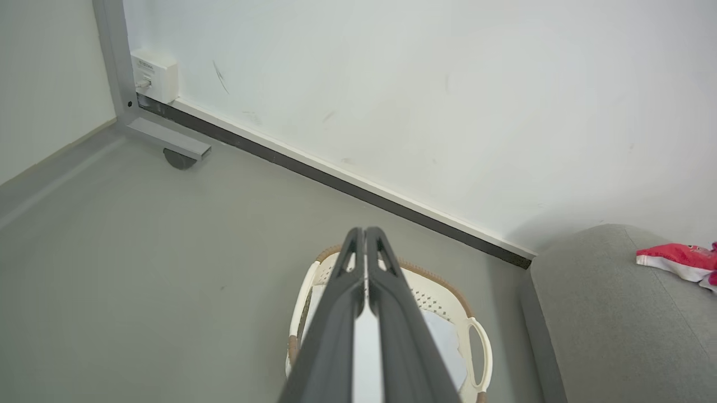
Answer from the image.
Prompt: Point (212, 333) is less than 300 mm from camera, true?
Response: no

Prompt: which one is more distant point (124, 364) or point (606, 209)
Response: point (606, 209)

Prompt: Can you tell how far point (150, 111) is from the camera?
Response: 676 mm

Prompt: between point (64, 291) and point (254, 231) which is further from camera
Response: point (254, 231)

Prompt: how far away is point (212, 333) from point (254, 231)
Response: 218 mm

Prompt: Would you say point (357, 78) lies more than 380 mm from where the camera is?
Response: yes

